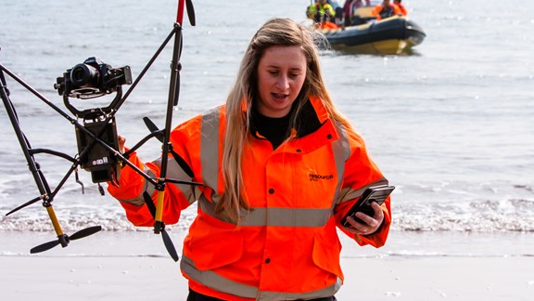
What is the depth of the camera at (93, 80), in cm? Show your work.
Opposite edges: (56, 90), (129, 65)
True size ≈ 21.4 cm
Apparent size = √((129 - 56)² + (90 - 65)²) = 77 px
Focal length ≈ 850 px
Depth = focal length × true size / apparent size = 850 × 21.4 / 77 = 236.2 cm
